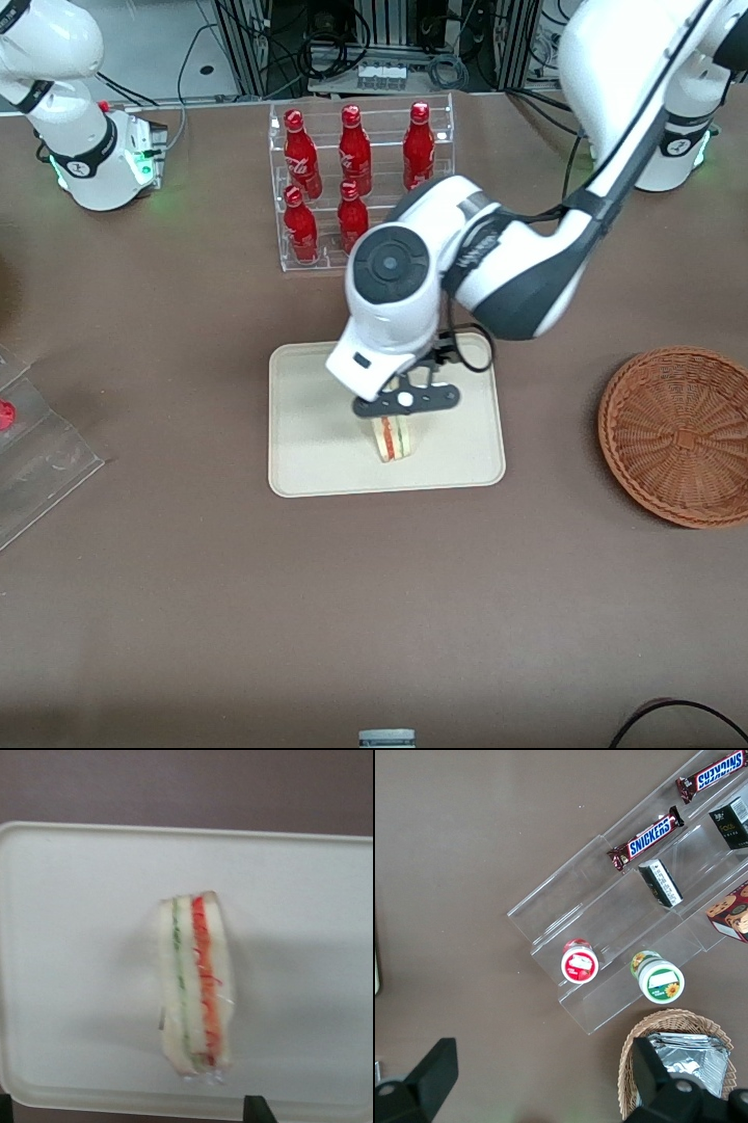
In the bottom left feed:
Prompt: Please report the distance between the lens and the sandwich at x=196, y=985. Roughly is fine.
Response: Around 31 centimetres

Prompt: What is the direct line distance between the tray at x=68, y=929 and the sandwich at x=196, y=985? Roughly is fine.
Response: Around 12 centimetres

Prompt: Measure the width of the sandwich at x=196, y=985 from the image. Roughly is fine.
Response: Around 6 centimetres

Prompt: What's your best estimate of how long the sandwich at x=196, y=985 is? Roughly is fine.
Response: Around 15 centimetres

